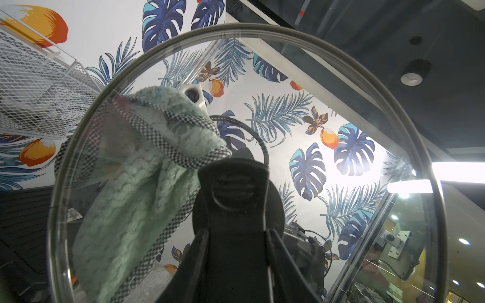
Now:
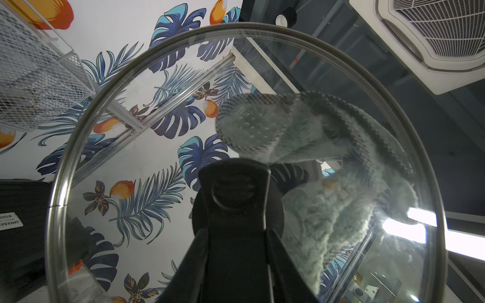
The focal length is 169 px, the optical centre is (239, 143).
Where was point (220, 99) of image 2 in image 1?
[224, 76]
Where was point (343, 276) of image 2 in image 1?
[373, 226]
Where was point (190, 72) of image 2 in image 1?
[189, 55]
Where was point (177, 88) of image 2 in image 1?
[180, 74]
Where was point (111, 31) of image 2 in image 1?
[104, 33]
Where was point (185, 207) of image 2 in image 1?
hidden
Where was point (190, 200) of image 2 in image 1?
hidden
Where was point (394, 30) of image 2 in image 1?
out of view
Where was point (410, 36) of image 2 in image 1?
out of view
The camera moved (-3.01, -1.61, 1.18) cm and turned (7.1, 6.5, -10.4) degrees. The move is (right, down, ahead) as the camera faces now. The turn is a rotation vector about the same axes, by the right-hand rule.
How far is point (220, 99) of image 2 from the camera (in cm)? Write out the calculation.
Match in image 1: (224, 76)
Lens distortion: small
Without the rotation = (224, 76) rotated by (-7.1, -6.5, 10.4) degrees = (216, 95)
Parallax in x = 216 - 220 = -4 px, too small to triangulate
Depth ≈ 83.4 cm
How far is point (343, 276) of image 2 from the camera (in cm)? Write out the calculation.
Match in image 1: (373, 226)
Lens distortion: small, but non-square pixels can throw off triangulation
Depth ≈ 70.8 cm
